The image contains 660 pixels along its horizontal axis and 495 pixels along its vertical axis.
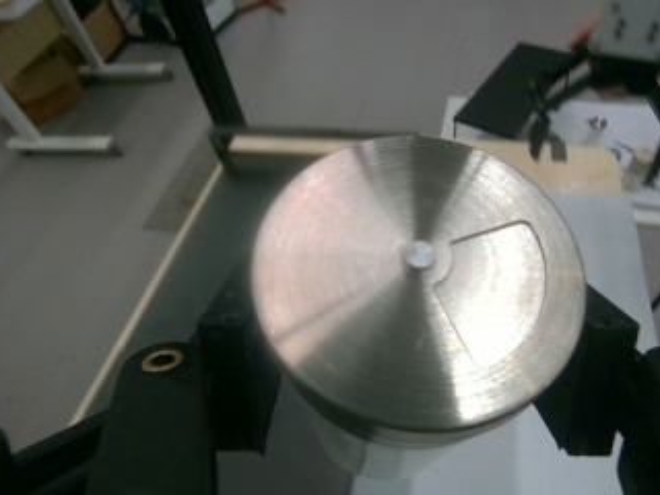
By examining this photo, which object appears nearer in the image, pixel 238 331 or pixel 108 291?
pixel 238 331

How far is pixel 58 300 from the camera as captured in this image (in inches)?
55.68

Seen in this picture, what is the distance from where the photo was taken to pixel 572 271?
0.073 m

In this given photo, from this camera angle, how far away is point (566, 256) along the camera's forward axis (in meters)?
0.074

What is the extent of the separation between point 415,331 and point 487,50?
2.154 meters

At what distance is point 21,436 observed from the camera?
3.794 ft

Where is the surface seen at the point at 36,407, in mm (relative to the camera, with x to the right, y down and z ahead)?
(-771, 420, 1201)

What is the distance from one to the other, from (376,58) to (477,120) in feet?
2.805

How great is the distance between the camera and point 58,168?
1843 mm

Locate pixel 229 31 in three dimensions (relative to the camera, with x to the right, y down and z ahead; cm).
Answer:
(-52.2, -113.2, 236.6)

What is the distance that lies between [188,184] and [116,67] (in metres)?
1.011

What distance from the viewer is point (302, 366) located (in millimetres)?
67

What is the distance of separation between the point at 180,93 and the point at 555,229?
7.266 ft

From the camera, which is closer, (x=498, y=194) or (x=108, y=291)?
(x=498, y=194)

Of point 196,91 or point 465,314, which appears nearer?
point 465,314

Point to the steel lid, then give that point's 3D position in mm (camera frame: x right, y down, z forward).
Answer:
[417, 283], at (14, 6, 72)

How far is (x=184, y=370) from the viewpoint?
71 millimetres

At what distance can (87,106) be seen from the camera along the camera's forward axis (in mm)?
2111
